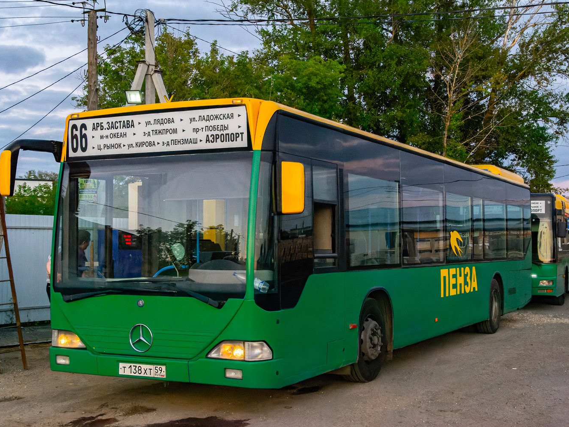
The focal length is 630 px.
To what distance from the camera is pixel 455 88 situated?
93.3 feet

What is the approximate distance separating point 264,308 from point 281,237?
2.20ft

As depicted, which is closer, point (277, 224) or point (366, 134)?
point (277, 224)

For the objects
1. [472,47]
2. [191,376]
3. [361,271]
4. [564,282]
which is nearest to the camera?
[191,376]

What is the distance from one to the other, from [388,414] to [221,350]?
6.22 feet

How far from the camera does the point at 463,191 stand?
10925 millimetres

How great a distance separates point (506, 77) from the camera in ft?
102

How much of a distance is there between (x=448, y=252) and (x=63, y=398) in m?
6.07

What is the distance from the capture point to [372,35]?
31114 millimetres

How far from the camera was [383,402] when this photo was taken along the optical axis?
6.77m

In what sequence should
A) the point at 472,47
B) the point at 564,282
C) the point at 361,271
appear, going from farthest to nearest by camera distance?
the point at 472,47 > the point at 564,282 > the point at 361,271

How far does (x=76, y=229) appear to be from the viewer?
20.6 ft

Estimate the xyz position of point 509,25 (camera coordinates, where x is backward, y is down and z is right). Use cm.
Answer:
(-3264, -968, 1161)

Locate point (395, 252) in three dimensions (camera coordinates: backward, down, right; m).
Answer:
(-8.27, 0.51, 1.44)

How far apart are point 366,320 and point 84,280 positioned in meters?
3.27

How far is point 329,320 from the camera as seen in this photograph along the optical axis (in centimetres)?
657

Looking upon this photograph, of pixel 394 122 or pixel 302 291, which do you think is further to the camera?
pixel 394 122

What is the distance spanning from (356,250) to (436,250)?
277cm

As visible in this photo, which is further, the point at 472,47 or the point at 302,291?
the point at 472,47

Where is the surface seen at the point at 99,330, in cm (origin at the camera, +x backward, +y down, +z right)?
(-608, 112, -178)

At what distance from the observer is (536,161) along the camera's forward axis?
33982 millimetres

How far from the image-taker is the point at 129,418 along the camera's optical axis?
6.09m

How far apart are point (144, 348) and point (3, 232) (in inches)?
172
